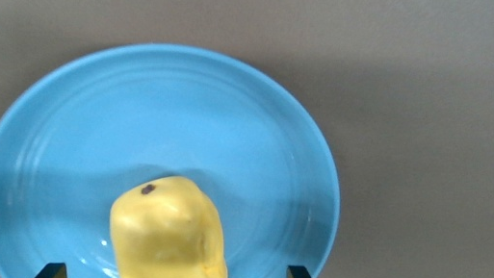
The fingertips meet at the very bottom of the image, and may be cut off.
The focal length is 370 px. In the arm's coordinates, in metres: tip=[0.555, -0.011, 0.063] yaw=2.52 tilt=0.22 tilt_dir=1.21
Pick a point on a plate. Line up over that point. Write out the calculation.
Plate: at (123, 117)
Spot straight below the gripper: (179, 245)
Error right in the picture ~ -0.027 m
Error up in the picture ~ 0.055 m
Picture right, in the arm's axes = (cos(yaw), sin(yaw)) = (cos(2.52), sin(2.52)) = (-0.813, 0.582)
Picture up, in the arm's axes = (-sin(yaw), cos(yaw)) = (-0.582, -0.813)
Move = error right * picture right + error up * picture up = -0.027 * (-0.813, 0.582) + 0.055 * (-0.582, -0.813) = (-0.010, -0.060) m
Target = tip + move = (0.555, -0.011) + (-0.010, -0.060) = (0.545, -0.071) m
Distance to move = sqrt((-0.010)**2 + (-0.060)**2) = 0.061 m
Lined up already (within 0.02 m)? 0.061 >= 0.02, so no
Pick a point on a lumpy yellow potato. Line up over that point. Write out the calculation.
Lumpy yellow potato: at (167, 235)
Spot straight below the gripper: (179, 245)
Error right in the picture ~ -0.006 m
Error up in the picture ~ 0.005 m
Picture right, in the arm's axes = (cos(yaw), sin(yaw)) = (cos(2.52), sin(2.52)) = (-0.813, 0.582)
Picture up, in the arm's axes = (-sin(yaw), cos(yaw)) = (-0.582, -0.813)
Move = error right * picture right + error up * picture up = -0.006 * (-0.813, 0.582) + 0.005 * (-0.582, -0.813) = (0.002, -0.008) m
Target = tip + move = (0.555, -0.011) + (0.002, -0.008) = (0.557, -0.019) m
Distance to move = sqrt(0.002**2 + (-0.008)**2) = 0.008 m
Lined up already (within 0.02 m)? 0.008 < 0.02, so yes
